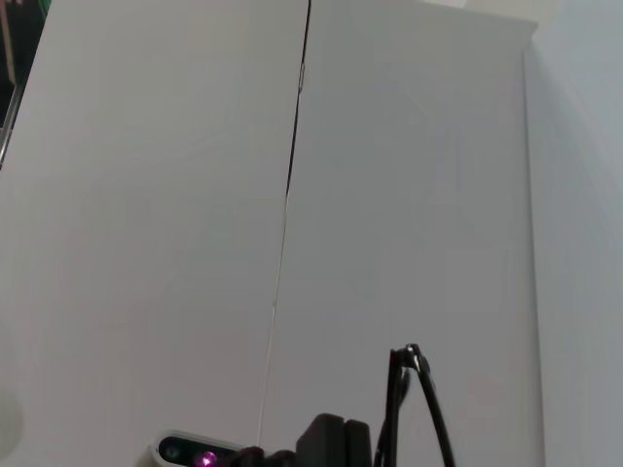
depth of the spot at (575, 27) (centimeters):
88.6
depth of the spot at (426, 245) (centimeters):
85.7
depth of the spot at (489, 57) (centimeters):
101.0
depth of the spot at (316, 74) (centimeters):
93.1
